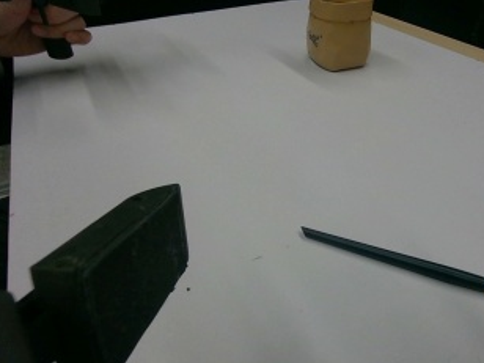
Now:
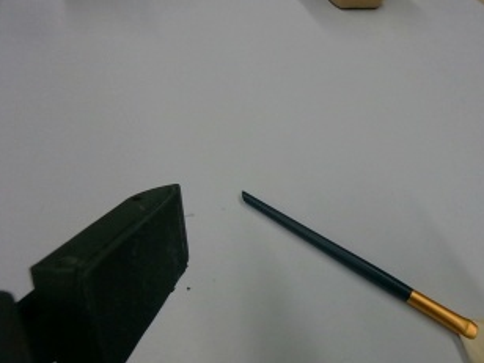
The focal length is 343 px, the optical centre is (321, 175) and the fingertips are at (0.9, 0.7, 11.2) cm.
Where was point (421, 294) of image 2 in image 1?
out of view
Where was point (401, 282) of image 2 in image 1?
[477, 275]
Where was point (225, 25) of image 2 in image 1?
[237, 99]
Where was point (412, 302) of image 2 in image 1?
out of view
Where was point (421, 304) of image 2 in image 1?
out of view
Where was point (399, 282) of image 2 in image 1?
[475, 276]
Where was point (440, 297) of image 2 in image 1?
out of view
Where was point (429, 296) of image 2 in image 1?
out of view
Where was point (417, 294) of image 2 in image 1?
out of view
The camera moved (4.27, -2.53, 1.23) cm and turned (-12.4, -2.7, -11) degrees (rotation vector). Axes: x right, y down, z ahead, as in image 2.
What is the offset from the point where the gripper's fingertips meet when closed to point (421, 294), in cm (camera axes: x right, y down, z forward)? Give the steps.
Match in image 1: out of view, so can't triangulate
Estimated depth ≈ 17.2 cm
Right of the camera = (x − centre x) × depth ÷ focal length = (421 − 321) × 17.2 ÷ 343 = 5.0 cm
Down from the camera = (y − centre y) × depth ÷ focal length = (294 − 175) × 17.2 ÷ 343 = 6.0 cm
From the fingertips = (right, down, depth) − fingertips = (5.0, 6.0, 17.2) − (0.9, 0.7, 11.2) = (4.1, 5.3, 6.0) cm
Between the fingers? no
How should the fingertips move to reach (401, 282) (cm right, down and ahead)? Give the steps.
Match in image 1: (477, 275)
Lens distortion: small
Without the rotation = (477, 275) rotated by (12.4, 2.7, 11) degrees = (474, 228)
Parallax in x = 474 − 401 = 73 px
Pixels from centre = 474 − 321 = 153 px
Depth = (focal length × move right − pixels from centre × move ahead) ÷ parallax = (343 × 4.27 − 153 × 1.23) ÷ 73 = (1464.61 − 188.19) ÷ 73 = 1276.42 ÷ 73 = 17.5 cm
Right of the camera = (x − centre x) × depth ÷ focal length = (401 − 321) × 17.5 ÷ 343 = 4.1 cm
Down from the camera = (y − centre y) × depth ÷ focal length = (282 − 175) × 17.5 ÷ 343 = 5.5 cm
From the fingertips = (right, down, depth) − fingertips = (4.1, 5.5, 17.5) − (0.9, 0.7, 11.2) = (3.2, 4.8, 6.3) cm
Between the fingers? no
